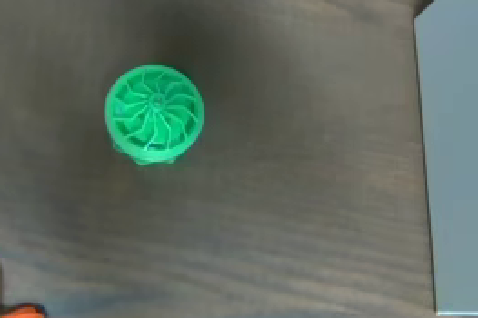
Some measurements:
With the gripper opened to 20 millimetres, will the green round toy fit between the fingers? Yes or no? No
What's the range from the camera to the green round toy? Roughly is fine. About 306 millimetres
